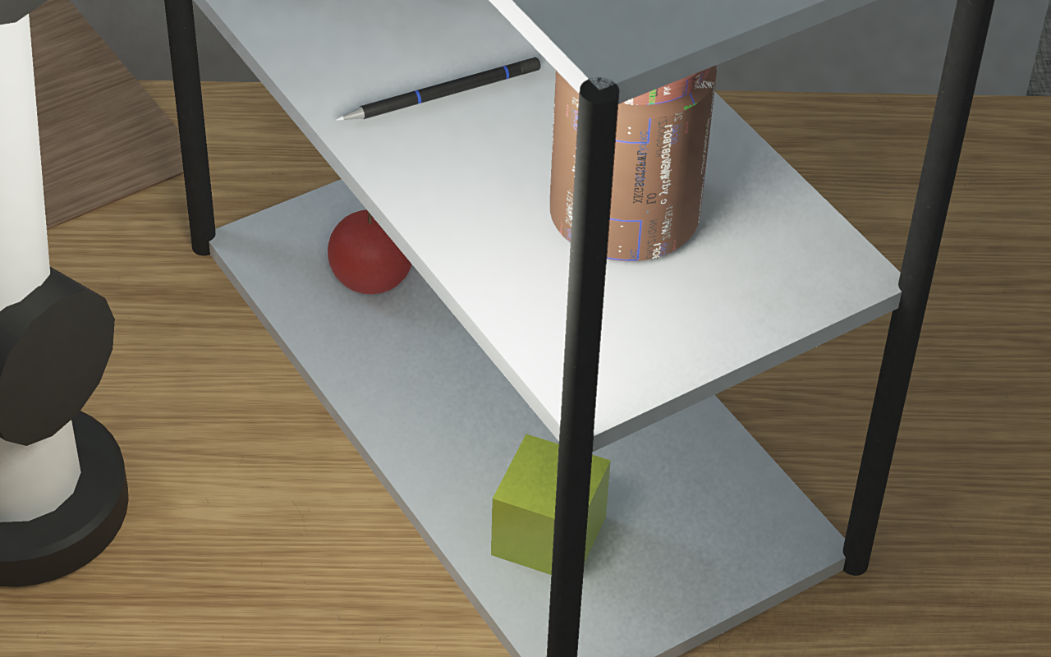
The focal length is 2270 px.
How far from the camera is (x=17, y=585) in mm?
1472

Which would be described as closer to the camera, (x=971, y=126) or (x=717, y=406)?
(x=717, y=406)

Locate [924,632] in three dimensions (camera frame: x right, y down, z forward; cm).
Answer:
(25.8, 19.7, 147.1)

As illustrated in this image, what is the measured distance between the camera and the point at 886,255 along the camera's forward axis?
1710mm

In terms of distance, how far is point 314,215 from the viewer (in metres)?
1.70

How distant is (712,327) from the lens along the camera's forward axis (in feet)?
4.23

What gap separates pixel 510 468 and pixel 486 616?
0.316 ft

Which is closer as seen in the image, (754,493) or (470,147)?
(470,147)

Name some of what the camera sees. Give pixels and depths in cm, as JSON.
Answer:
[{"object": "pen", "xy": [443, 89], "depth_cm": 141.2}]

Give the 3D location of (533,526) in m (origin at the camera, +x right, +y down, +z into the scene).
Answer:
(0.005, 0.126, 1.449)

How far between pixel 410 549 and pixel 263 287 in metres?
0.25

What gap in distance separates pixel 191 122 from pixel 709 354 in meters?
0.49

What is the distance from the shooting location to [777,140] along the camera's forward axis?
1795 millimetres

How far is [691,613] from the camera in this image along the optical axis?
1.46 metres

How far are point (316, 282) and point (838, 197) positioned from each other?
41.2cm

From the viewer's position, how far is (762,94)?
1.83 metres

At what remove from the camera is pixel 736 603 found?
146.6 centimetres

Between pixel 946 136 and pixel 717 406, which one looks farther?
pixel 717 406
